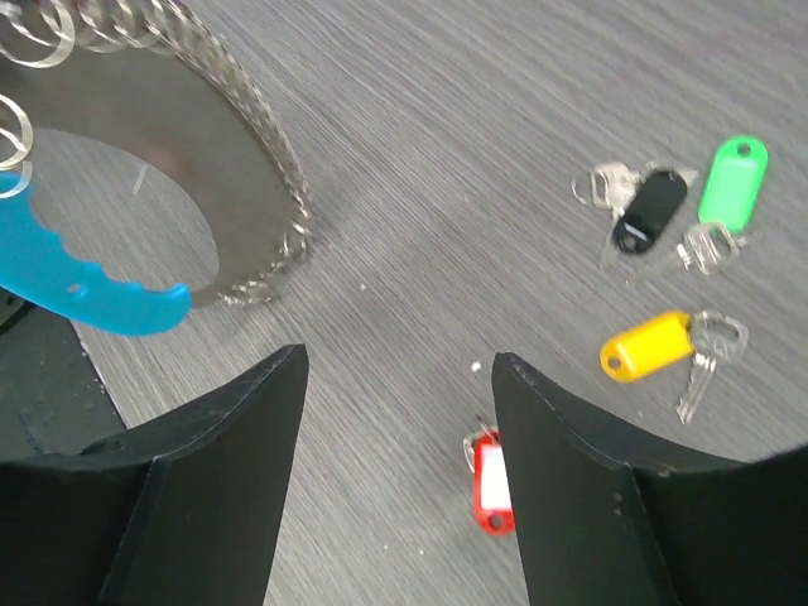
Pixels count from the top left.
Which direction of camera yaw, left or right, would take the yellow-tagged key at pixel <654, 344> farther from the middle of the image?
left
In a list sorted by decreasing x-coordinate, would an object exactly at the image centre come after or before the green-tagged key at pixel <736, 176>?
after
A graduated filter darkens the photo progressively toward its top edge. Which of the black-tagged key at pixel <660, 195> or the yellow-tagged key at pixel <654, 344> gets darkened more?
the black-tagged key
